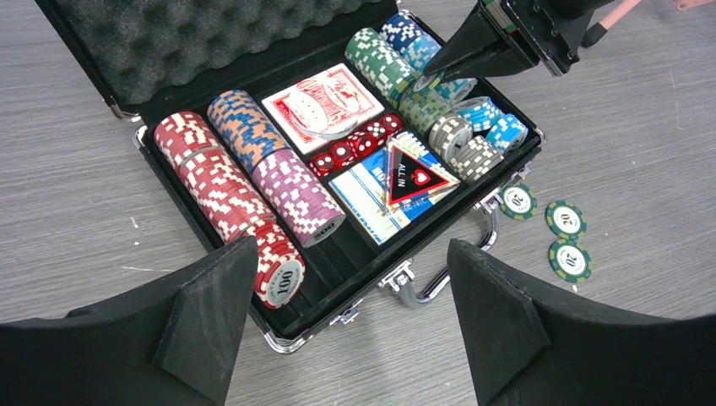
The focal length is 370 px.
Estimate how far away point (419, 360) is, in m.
0.270
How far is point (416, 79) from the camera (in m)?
0.327
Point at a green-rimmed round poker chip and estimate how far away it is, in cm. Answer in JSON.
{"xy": [518, 206], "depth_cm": 33.7}
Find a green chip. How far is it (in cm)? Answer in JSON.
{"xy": [570, 261], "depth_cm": 32.0}
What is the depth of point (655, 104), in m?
0.432
